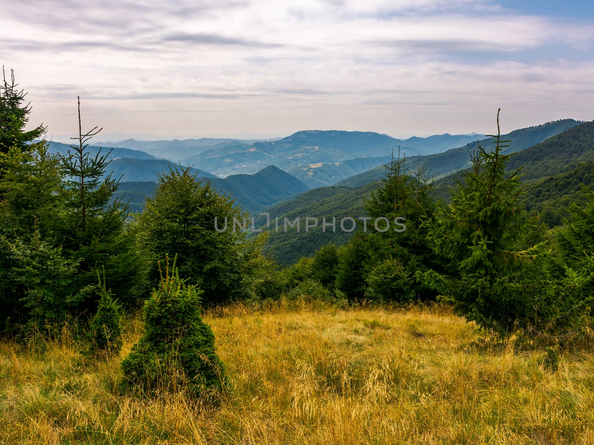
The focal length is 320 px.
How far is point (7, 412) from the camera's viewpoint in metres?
3.63

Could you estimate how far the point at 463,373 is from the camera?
4778 millimetres

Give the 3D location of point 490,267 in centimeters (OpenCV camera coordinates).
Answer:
(396, 93, 643)

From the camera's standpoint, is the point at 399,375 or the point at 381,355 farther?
the point at 381,355

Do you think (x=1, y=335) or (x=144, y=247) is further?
(x=144, y=247)

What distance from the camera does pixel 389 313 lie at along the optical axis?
1088 cm

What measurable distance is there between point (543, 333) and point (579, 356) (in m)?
0.62

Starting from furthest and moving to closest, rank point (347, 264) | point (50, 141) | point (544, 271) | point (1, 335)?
point (347, 264), point (50, 141), point (544, 271), point (1, 335)

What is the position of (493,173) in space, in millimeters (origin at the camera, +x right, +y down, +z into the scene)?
(4103, -1025, 6538)

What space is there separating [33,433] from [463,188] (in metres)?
10.3

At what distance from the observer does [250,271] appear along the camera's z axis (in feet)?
67.9

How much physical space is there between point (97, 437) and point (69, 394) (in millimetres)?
1078

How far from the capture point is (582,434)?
10.6 ft

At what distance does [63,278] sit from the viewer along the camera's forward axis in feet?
23.6

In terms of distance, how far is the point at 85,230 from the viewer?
842 cm

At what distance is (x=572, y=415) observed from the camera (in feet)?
11.7

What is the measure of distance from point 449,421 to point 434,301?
13.0m

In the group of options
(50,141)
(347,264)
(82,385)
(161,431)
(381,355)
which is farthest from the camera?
(347,264)

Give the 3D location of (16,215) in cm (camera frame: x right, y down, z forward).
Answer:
(-689, -16, 818)

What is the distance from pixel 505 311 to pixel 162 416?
660 cm

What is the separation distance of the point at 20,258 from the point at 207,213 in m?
6.52

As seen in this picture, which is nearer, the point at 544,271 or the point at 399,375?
the point at 399,375

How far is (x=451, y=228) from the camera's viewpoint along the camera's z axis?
762 centimetres
